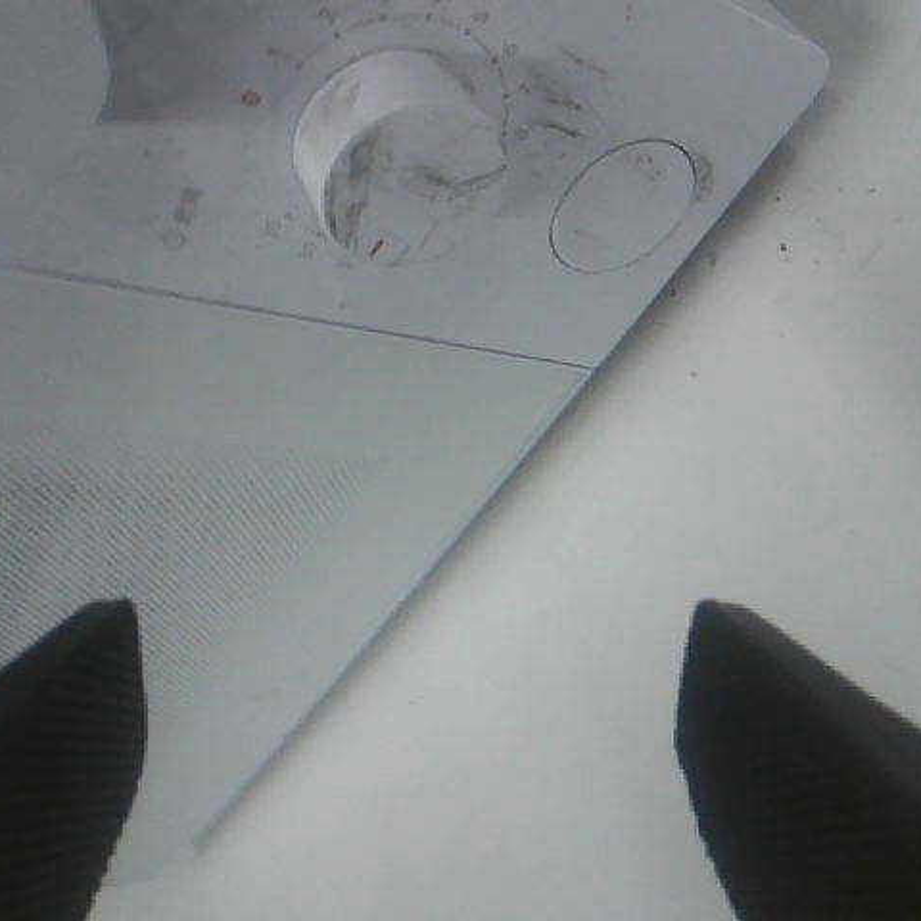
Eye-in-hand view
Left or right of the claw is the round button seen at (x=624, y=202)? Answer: Right
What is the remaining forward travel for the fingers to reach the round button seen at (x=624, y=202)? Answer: 11.7 centimetres
